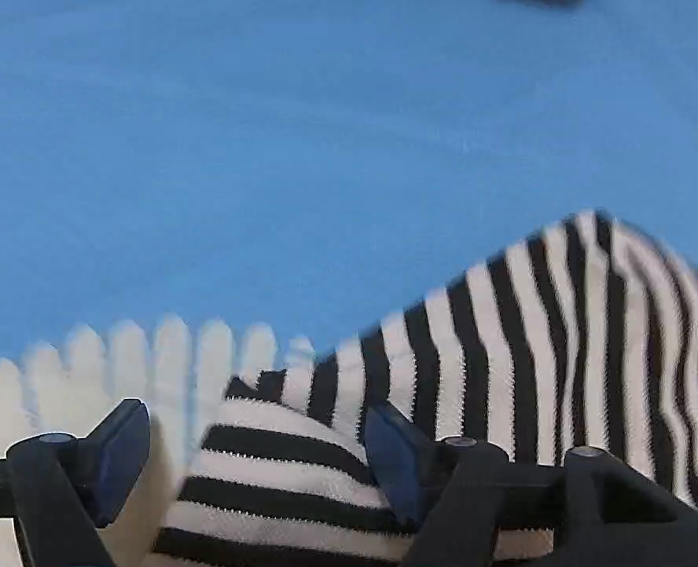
The camera's distance to the point at (670, 36) comes out to 343 mm.
In the real scene, the point at (106, 134) and the point at (472, 38) are separated by 196 mm, point to point.
Of the point at (250, 477) and the point at (454, 561), the more distant from the viewpoint is the point at (250, 477).
